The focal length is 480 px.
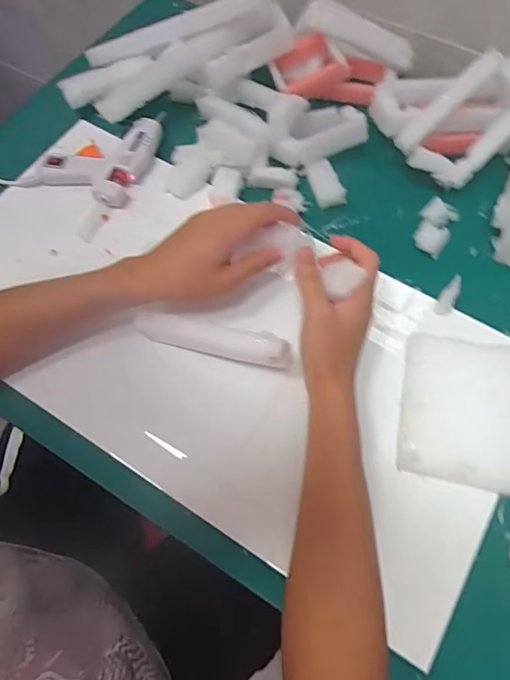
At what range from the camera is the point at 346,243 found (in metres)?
0.427

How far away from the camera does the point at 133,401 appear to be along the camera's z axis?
499 millimetres

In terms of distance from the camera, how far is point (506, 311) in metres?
0.496

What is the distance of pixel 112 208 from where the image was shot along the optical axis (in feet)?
1.755

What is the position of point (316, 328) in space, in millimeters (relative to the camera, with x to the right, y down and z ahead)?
(51, -9, 398)

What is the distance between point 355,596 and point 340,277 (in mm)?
238

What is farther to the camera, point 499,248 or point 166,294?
point 499,248

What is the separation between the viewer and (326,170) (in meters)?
0.550

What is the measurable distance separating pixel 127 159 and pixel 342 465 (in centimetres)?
39.3

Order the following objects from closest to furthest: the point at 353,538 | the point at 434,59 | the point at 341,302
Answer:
the point at 353,538 → the point at 341,302 → the point at 434,59

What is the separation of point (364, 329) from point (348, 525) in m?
0.152

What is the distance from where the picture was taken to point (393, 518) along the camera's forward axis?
41.6cm

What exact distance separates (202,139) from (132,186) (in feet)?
0.316

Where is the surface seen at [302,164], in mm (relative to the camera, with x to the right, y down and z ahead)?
(54, -201, 547)

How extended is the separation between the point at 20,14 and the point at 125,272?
0.940 metres

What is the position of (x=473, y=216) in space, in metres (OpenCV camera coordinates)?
(0.251, -0.142, 0.546)

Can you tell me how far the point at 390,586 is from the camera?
396mm

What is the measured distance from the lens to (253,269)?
0.444 meters

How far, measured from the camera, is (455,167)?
53.1 cm

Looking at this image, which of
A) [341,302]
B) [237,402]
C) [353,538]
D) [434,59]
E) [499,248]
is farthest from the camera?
[434,59]

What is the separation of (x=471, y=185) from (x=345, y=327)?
0.293m

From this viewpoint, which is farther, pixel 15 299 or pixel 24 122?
pixel 24 122
